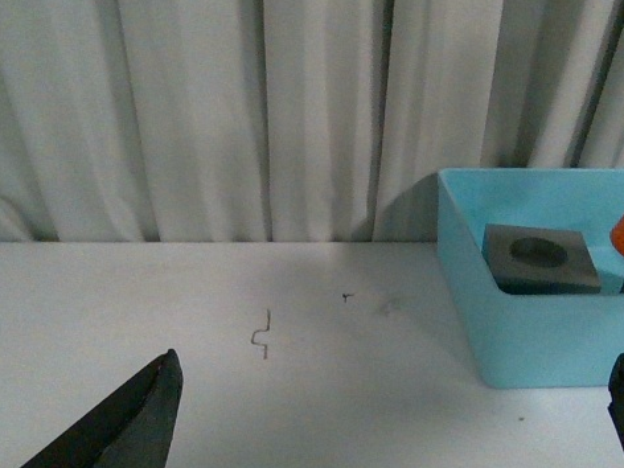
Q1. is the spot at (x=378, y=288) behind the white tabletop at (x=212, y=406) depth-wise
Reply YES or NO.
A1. YES.

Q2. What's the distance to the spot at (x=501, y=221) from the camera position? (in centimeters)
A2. 59.4 cm.

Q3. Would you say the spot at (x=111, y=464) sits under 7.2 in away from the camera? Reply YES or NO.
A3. YES.

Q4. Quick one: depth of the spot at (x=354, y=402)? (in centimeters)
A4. 42.2 cm.

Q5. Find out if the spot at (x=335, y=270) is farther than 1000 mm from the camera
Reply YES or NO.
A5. NO.

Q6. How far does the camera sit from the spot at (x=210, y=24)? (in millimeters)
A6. 495 mm.

